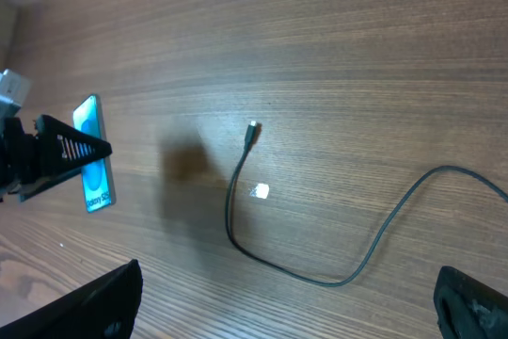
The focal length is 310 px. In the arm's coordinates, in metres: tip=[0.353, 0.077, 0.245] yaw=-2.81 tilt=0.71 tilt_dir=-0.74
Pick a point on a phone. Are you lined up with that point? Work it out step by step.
Phone: at (87, 117)
Going straight down, the gripper lands at: (380, 242)
Error right in the image ≈ -0.344 m
Error up in the image ≈ 0.150 m
Image right, in the arm's axes = (cos(yaw), sin(yaw)) = (cos(-2.81), sin(-2.81)) = (-0.946, -0.326)
Image up, in the arm's axes = (-sin(yaw), cos(yaw)) = (0.326, -0.946)
Move = error right × image right + error up × image up = -0.344 × (-0.946, -0.326) + 0.150 × (0.326, -0.946) = (0.374, -0.030) m
Goal = tip + move = (0.353, 0.077) + (0.374, -0.030) = (0.727, 0.047) m
Length of the move = √(0.374² + (-0.030)²) = 0.375 m
Lined up (within 0.02 m)? 0.375 ≥ 0.02, so no
